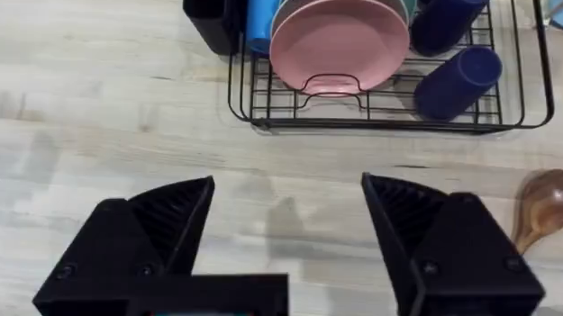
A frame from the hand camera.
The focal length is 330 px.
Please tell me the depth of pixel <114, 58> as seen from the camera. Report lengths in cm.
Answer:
52.9 cm
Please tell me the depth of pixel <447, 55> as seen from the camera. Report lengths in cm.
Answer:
51.4 cm
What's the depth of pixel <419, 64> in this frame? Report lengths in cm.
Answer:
51.4 cm
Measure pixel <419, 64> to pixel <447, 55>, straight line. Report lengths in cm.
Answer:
4.7 cm
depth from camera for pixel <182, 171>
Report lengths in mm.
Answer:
492 mm
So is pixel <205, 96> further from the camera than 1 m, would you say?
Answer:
No
